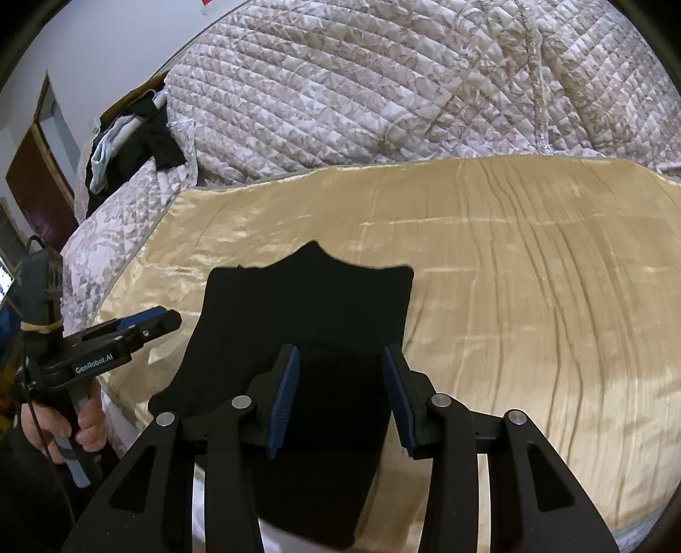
Any idea how far pixel (241, 403) is from pixel (413, 300)? Use m. Leave out the unit. -> 0.158
Distance from camera: which is greater, pixel (241, 403) or pixel (413, 300)? -> pixel (413, 300)
please estimate depth for pixel (282, 254)
Use m. Leave out the unit. -> 0.304
depth from camera for pixel (470, 180)
Use m. Leave out the unit. -> 0.291
How far apart are pixel (282, 254) and pixel (495, 429) in real space, point to point? Use m. Leave out the unit. -> 0.281
Which object lies further away from the lens, pixel (380, 209) or pixel (495, 429)? -> pixel (380, 209)
depth from camera for pixel (476, 379)
Use m. Leave out the unit. -> 0.139
distance pixel (380, 209) and pixel (470, 180)
Use m. Leave out the unit. -> 0.131
